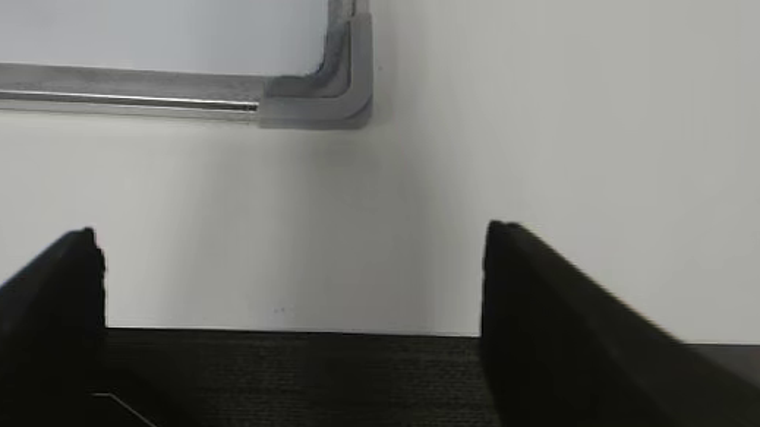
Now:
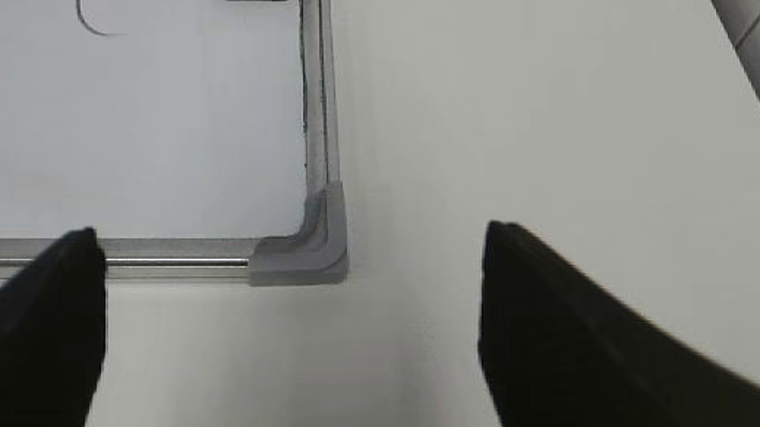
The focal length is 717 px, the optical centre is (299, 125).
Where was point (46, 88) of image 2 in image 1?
out of view
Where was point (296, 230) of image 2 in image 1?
[314, 69]
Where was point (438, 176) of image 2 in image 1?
[485, 6]
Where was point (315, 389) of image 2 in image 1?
[327, 246]
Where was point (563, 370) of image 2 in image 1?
on the gripper
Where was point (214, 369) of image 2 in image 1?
[217, 219]
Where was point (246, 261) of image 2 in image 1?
[256, 104]
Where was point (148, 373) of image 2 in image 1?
[145, 221]
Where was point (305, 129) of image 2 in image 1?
out of view
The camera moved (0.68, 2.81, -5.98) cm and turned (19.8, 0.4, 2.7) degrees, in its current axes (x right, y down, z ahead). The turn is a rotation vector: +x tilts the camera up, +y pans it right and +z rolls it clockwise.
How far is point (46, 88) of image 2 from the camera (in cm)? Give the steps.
Same point in image 1: out of view, so can't triangulate
Depth by eye ~ 40.4 cm
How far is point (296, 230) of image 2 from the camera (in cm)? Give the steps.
Same point in image 1: (314, 69)
Lens distortion: small
Without the rotation = (314, 69) rotated by (-19.8, -0.4, -2.7) degrees = (313, 321)
Disparity in y = 321 - 230 = 91 px
Pixels from centre = 321 - 125 = 196 px
Depth = (focal length * move down - pixels from centre * move ahead) / disparity = (717 * 2.81 - 196 * (-5.98)) / 91 = (2014.77 - (-1172.08)) / 91 = 3186.85 / 91 = 35.0 cm
